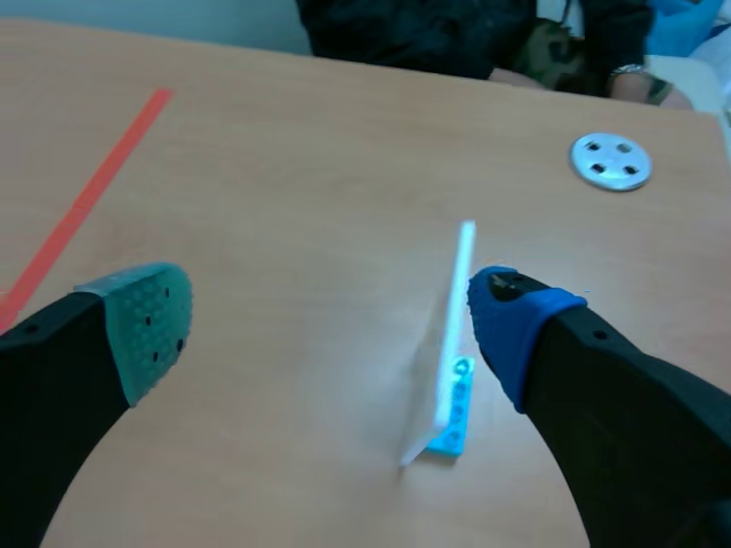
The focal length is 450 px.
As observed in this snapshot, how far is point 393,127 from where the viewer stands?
1.558 ft

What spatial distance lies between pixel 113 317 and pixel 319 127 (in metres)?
0.41

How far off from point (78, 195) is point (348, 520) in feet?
1.23

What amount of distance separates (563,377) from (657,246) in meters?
0.38

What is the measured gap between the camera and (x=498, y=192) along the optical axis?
429 millimetres

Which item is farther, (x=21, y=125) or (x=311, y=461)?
(x=21, y=125)

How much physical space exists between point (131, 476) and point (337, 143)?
1.117 feet

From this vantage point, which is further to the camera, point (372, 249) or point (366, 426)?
point (372, 249)

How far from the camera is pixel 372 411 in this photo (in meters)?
0.32

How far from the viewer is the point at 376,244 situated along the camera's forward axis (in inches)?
15.56

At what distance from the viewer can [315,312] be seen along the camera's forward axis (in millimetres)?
360

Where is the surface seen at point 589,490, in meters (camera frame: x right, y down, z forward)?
(0.041, 0.041, 0.084)

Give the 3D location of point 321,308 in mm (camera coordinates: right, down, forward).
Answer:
(-41, 30, 362)

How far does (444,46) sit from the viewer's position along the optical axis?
637 mm

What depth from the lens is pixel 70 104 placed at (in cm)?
48.6

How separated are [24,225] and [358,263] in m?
0.30

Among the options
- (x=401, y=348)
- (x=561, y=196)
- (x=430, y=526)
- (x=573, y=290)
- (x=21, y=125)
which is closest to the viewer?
(x=430, y=526)

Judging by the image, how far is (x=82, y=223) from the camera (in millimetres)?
401

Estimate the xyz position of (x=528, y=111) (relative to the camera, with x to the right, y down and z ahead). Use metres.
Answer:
(0.172, -0.177, 0.491)

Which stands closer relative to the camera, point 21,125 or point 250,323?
point 250,323

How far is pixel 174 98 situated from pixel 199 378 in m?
0.33

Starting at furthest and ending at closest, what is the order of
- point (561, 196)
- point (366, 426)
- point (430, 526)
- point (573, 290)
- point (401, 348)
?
point (561, 196) → point (573, 290) → point (401, 348) → point (366, 426) → point (430, 526)

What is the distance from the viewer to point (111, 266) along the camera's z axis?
14.87 inches
